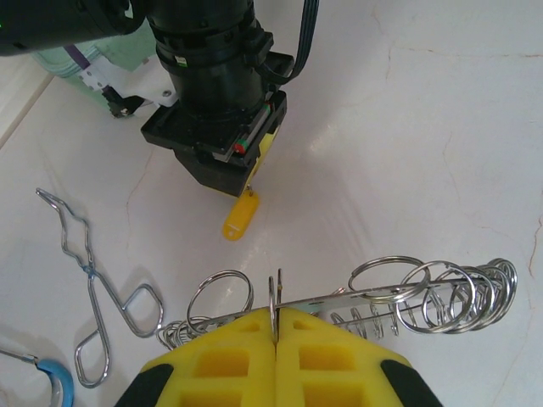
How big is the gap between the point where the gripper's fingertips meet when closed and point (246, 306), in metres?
0.173

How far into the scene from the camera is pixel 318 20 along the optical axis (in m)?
0.353

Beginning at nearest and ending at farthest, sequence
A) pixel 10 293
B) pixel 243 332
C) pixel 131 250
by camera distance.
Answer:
pixel 243 332 → pixel 131 250 → pixel 10 293

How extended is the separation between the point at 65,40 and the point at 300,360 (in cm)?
17.0

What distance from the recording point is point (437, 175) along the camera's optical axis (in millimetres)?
252

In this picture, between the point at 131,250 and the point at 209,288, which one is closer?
the point at 209,288

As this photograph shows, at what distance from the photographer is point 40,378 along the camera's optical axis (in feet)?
1.042

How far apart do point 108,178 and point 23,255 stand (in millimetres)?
139

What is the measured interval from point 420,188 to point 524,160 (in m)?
0.071

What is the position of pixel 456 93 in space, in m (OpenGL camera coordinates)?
(0.150, 0.089, -0.269)

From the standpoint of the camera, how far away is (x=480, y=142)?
0.249 metres

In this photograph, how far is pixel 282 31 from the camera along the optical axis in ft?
1.199

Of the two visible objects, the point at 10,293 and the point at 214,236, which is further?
the point at 10,293

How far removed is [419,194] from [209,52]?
179 mm

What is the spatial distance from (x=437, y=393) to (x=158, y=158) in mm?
325

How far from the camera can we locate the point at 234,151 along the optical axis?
8.08 inches

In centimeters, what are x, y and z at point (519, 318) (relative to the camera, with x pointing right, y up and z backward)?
(15.2, -7.1, -20.3)

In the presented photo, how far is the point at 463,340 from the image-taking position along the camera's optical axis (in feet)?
0.687

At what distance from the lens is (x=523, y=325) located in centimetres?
20.1

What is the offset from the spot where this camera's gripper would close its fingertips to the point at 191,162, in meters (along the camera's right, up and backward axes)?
(-0.053, 0.061, -0.118)

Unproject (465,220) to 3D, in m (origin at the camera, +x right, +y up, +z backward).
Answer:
(0.136, -0.012, -0.234)

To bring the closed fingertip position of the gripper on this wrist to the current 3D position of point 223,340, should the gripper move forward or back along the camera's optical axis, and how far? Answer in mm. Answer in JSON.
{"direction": "back", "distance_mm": 20}

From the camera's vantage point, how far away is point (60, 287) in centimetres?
35.1

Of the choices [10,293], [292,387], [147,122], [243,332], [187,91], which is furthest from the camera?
[10,293]

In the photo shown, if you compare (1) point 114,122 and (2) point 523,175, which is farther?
(1) point 114,122

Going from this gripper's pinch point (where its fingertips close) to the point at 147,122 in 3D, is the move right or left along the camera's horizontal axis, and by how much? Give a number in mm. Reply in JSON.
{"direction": "left", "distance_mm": 81}

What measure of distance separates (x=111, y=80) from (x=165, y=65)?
0.221 metres
